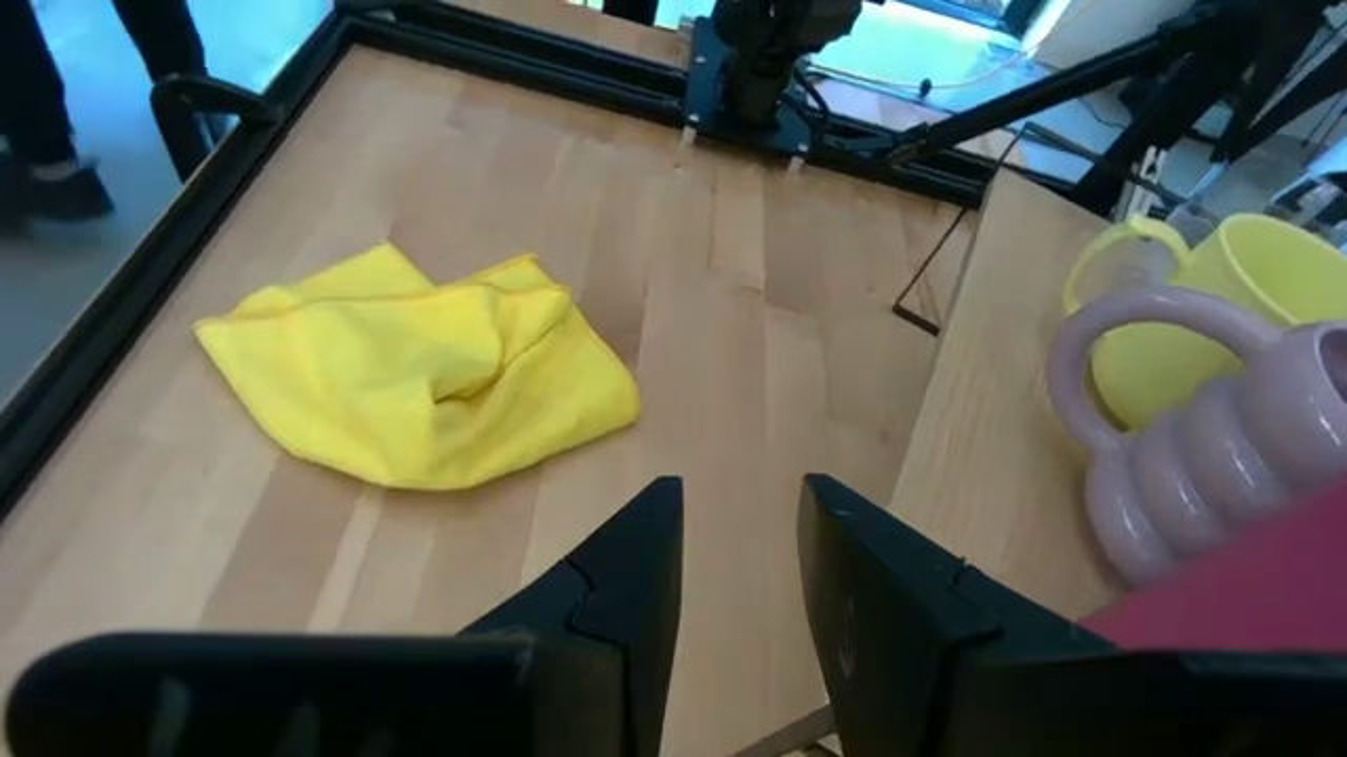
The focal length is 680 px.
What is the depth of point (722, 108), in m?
0.65
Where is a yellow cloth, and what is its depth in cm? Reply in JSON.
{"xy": [417, 381], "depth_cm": 35.5}
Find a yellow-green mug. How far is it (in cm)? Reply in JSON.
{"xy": [1181, 360], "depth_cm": 28.3}
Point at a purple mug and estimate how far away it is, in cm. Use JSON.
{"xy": [1204, 472], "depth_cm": 24.2}
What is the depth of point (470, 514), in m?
0.38
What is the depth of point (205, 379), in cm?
38.7
